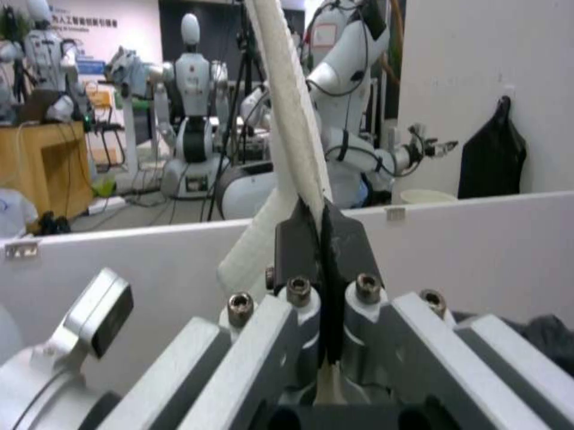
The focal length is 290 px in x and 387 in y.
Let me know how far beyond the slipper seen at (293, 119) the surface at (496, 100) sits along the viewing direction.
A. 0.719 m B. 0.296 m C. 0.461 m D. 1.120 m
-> D
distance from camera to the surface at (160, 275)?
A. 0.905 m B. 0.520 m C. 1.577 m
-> B
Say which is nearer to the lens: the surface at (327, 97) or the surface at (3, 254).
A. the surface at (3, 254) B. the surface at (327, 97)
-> A
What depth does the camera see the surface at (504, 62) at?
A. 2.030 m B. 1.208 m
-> B
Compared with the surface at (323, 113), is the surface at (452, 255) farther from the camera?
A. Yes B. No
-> B
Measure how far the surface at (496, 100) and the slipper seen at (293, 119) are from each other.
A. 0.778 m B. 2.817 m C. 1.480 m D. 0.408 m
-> C
